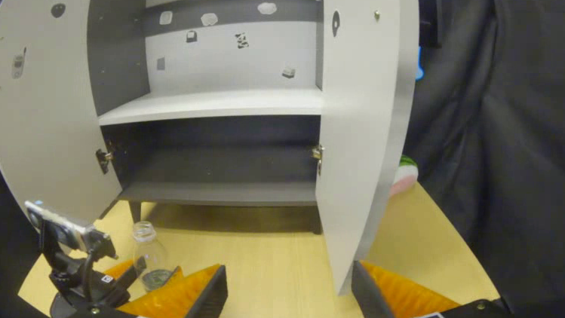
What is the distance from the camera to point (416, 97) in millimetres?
704

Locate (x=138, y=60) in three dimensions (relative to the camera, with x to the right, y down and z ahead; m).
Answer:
(-0.423, -0.334, 0.561)

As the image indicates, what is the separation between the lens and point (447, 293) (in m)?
0.35

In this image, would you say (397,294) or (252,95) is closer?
(397,294)

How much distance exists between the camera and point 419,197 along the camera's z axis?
0.67 m

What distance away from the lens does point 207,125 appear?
736 mm

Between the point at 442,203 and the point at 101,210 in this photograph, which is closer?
the point at 101,210

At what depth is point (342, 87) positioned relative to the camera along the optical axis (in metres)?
0.29

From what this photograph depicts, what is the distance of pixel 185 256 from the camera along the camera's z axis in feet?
1.64

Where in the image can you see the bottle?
(148, 258)

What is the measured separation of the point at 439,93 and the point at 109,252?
99.2cm

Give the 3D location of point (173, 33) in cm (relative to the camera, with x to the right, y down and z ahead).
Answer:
(-32.4, -43.0, 57.6)

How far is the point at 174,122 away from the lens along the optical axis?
0.73m

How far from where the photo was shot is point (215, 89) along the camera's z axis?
64.4 centimetres

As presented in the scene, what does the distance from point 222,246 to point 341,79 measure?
0.48m

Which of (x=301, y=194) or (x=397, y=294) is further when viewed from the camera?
(x=301, y=194)

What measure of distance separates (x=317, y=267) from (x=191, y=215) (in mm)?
383

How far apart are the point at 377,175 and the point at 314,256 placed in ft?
1.27
